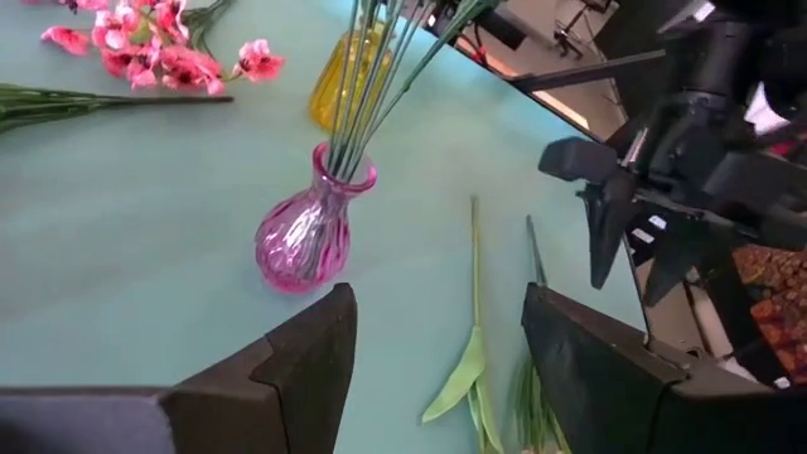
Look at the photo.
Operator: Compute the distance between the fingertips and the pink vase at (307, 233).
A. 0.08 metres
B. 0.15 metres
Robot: B.
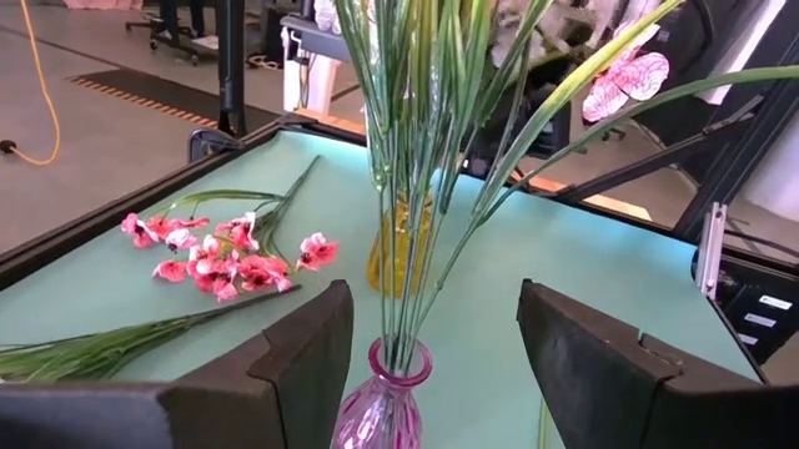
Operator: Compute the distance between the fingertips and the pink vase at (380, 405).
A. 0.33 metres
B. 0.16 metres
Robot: B.
